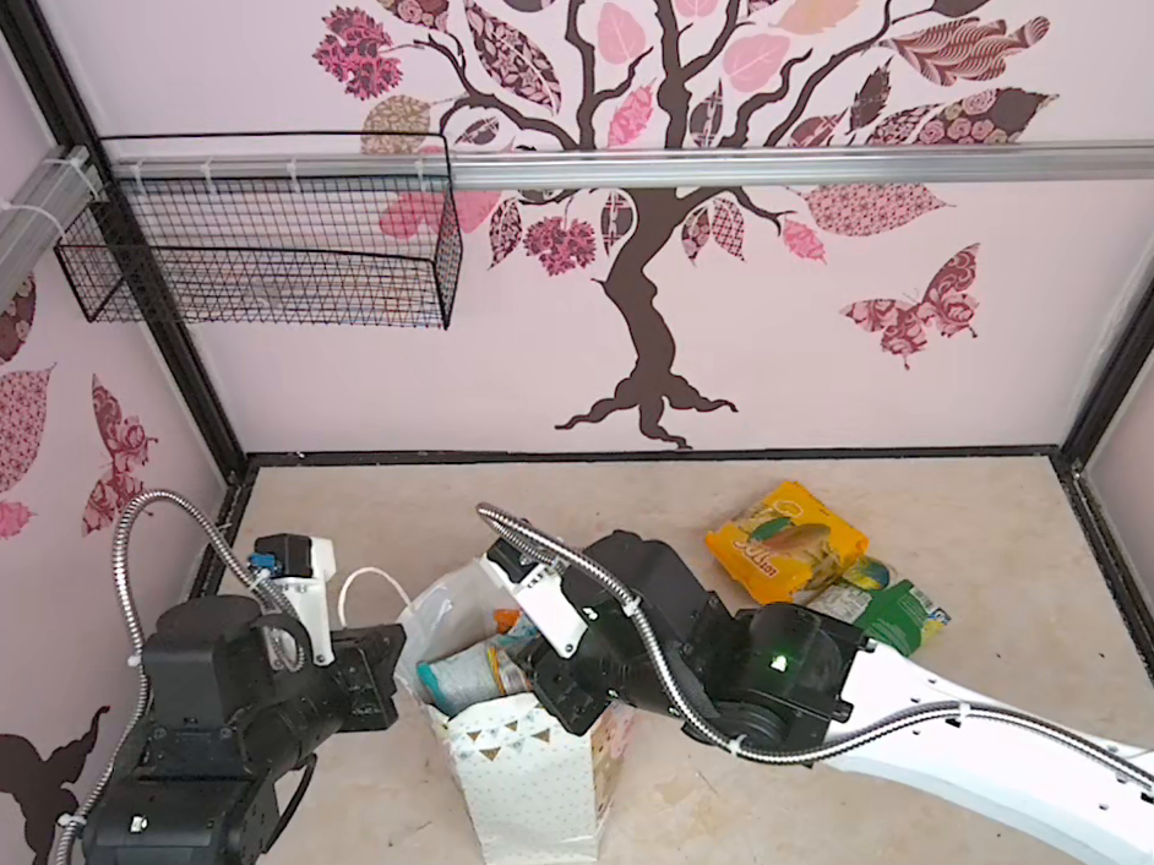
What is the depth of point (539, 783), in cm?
74.9
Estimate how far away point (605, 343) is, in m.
1.146
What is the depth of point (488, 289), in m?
1.079
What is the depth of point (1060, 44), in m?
0.875
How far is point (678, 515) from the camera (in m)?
1.180
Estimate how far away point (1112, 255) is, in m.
1.078
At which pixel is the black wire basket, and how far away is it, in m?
(363, 228), 0.964 m
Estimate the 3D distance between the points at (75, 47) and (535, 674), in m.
0.773
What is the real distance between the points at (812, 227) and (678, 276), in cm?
16.6
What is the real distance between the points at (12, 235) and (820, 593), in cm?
88.7
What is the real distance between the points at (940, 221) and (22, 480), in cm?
100.3
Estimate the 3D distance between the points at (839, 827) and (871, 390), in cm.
59.3
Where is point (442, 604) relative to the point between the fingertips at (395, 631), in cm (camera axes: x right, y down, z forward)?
2.1, -1.5, 8.9
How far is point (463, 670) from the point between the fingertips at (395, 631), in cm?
9.9
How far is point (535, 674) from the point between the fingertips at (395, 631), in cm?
17.3
